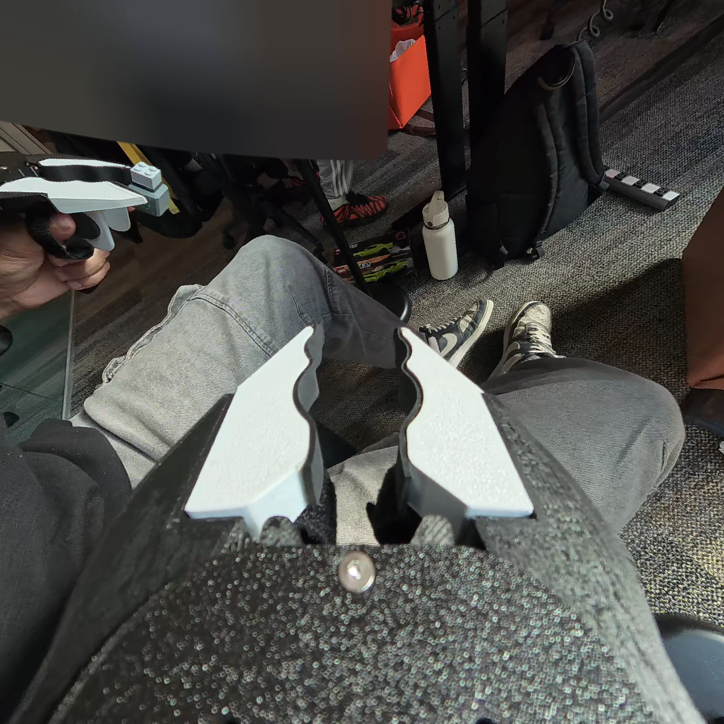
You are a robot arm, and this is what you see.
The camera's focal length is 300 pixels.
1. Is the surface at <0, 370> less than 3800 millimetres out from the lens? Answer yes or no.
yes
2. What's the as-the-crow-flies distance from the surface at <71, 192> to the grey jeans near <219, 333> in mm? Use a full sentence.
The actual distance between the surface at <71, 192> and the grey jeans near <219, 333> is close to 166 millimetres.
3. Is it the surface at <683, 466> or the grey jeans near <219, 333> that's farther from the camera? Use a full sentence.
Checking the surface at <683, 466> against the grey jeans near <219, 333>, the farther from the camera turns out to be the surface at <683, 466>.
